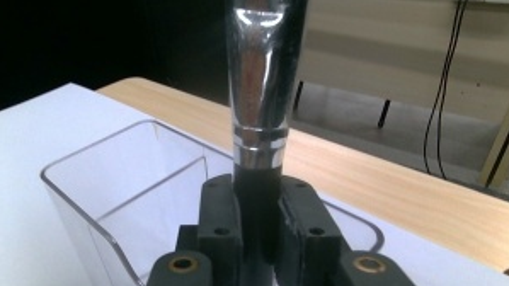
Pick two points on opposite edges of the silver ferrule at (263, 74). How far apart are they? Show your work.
Physical size ≈ 1.3 cm
Endpoints: (228, 74), (295, 74)
Size in pixels = 295 - 228 = 67 px
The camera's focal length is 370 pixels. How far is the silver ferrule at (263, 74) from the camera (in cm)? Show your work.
Distance from the camera = focal length · physical size / size in pixels = 370 · 1.3 / 67 = 7.2 cm
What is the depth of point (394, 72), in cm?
123.4
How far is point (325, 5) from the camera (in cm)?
126.4
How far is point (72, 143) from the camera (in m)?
0.38
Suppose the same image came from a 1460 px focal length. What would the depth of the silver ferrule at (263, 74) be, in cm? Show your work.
Distance from the camera = focal length · physical size / size in pixels = 1460 · 1.3 / 67 = 28.3 cm
